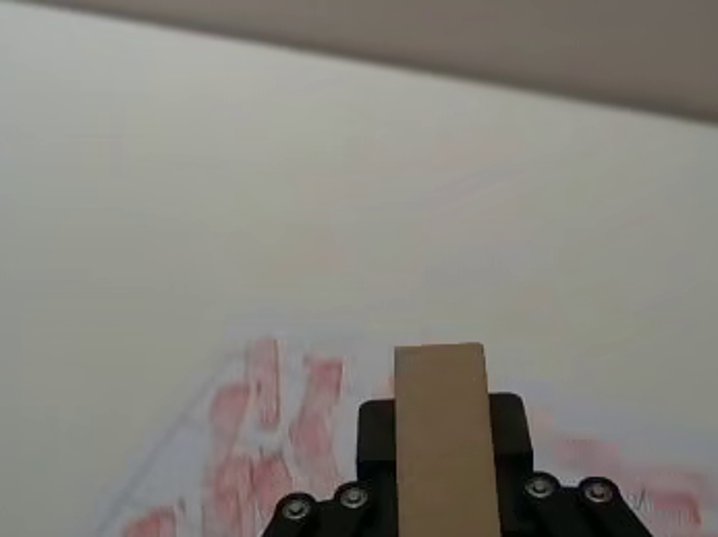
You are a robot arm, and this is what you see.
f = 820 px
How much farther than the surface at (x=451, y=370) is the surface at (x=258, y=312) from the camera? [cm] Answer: ~19.5 centimetres
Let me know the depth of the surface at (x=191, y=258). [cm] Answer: ~37.4 centimetres
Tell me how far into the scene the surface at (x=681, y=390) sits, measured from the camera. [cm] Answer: ~30.8 centimetres
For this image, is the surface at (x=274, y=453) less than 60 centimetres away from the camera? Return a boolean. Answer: true
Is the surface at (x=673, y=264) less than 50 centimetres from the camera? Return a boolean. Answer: true
